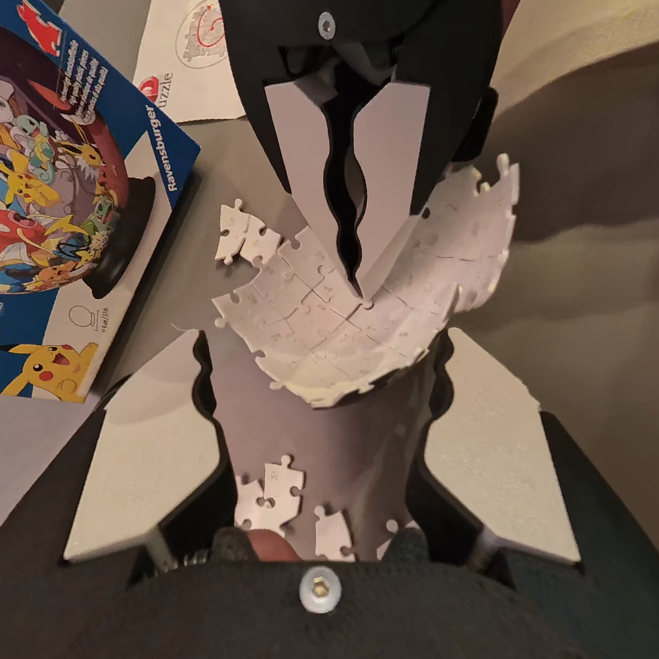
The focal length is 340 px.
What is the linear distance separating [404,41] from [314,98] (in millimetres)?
36

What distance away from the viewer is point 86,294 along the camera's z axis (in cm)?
20.6

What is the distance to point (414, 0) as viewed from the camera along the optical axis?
93mm

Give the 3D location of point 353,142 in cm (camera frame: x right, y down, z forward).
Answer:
(0.9, -6.6, 12.7)

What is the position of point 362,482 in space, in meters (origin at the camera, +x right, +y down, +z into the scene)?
(0.018, 0.083, 0.175)

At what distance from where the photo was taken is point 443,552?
6.8 cm

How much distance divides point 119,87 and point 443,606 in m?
0.262

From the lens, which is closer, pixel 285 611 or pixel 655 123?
pixel 285 611

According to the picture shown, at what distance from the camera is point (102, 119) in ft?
0.631

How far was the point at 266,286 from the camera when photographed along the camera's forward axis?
191 mm

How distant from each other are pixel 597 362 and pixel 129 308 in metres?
0.283

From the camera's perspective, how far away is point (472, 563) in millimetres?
60

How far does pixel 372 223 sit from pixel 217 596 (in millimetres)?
133

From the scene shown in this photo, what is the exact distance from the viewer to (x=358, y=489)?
175 millimetres

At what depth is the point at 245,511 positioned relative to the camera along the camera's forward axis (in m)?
0.186

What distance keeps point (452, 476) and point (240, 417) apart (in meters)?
0.158

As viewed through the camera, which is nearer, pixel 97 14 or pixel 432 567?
pixel 432 567

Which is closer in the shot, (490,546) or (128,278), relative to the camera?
(490,546)

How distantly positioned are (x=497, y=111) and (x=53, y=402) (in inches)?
13.72

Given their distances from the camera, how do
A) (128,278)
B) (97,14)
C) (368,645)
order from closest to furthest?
(368,645) → (128,278) → (97,14)

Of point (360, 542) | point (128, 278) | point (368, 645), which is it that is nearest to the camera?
point (368, 645)

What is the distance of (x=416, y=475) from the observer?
0.071 m

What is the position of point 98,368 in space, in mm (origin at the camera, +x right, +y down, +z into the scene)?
(-154, 27, 221)
